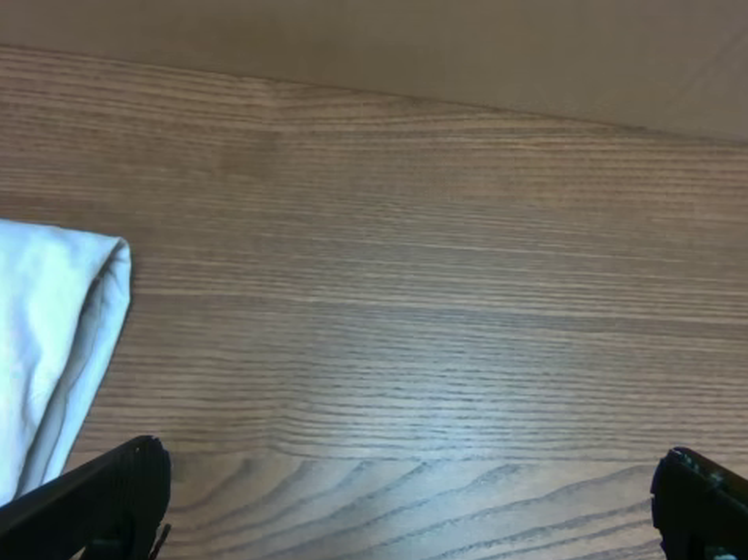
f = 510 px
- Fingertips to the cloth @ x=19, y=286, what's the distance? Tell me briefly.
- The Euclidean distance from the gripper fingertips to the cloth @ x=19, y=286 is 22.8 cm.
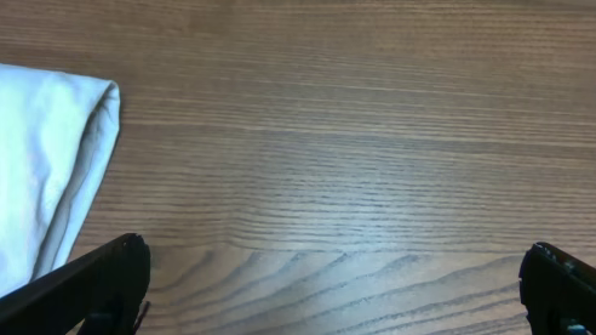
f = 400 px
- Fingertips to the cloth @ x=34, y=118, what's the distance? Tell me briefly.
- The Euclidean distance from the gripper fingertips to the cloth @ x=34, y=118 is 22.8 cm.
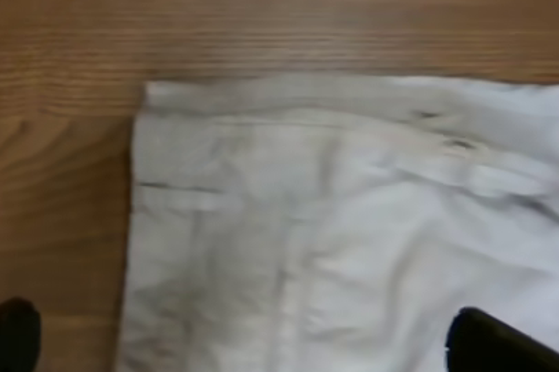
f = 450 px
- Fingertips to the cloth @ x=360, y=204, what's the distance? Tell me briefly.
- The Euclidean distance from the gripper fingertips to the cloth @ x=360, y=204 is 19.9 cm.
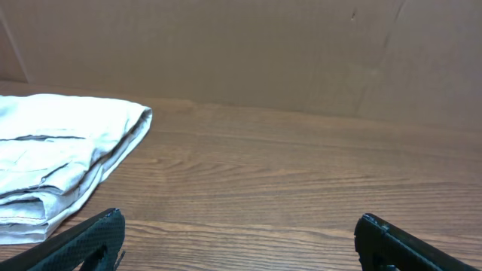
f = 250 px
- Fingertips to the cloth @ x=71, y=135, what's the distance? Tell me briefly.
- The Euclidean distance from the gripper fingertips to the cloth @ x=71, y=135 is 34.3 cm.
